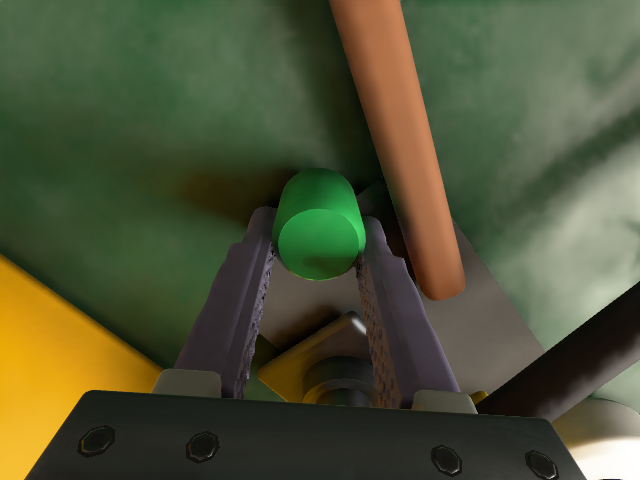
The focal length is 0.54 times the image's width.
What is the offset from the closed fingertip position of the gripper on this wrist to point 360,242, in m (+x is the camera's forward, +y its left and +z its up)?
(-0.036, -0.017, -0.007)

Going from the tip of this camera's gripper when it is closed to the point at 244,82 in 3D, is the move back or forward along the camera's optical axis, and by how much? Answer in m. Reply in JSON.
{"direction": "back", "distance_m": 0.024}

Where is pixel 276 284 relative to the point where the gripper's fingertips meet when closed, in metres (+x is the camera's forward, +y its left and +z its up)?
(0.017, 0.021, -0.029)

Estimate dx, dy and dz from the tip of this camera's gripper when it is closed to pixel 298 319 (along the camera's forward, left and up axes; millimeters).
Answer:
(27, 10, -50)

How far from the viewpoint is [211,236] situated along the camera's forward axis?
0.176 m

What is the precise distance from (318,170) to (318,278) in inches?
1.94

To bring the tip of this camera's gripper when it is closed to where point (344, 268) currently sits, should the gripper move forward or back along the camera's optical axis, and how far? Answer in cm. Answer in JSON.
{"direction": "back", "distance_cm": 3.2}

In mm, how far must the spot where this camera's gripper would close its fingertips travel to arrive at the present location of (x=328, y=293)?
40

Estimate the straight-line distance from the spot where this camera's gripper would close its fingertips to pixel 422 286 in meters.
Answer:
0.058

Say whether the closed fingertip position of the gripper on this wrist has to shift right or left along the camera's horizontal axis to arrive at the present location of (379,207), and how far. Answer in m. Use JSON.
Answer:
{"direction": "right", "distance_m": 0.030}

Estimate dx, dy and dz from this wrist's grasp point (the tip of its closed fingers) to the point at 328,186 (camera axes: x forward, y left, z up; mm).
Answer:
(-30, -5, 15)

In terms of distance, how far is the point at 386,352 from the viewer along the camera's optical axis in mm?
91

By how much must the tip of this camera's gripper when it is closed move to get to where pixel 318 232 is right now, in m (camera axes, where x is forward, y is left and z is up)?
(-0.039, -0.001, -0.003)

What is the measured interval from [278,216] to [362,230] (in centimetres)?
3.2

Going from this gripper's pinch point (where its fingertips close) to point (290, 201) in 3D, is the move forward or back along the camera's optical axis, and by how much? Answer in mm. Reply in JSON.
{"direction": "back", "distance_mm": 36}

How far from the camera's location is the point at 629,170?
162 millimetres

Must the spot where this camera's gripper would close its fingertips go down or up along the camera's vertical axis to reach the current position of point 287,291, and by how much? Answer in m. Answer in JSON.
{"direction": "down", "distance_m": 0.033}

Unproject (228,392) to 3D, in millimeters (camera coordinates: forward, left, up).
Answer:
(75, 19, -32)

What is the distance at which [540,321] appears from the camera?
7.97 inches

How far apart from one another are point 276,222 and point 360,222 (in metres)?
0.031
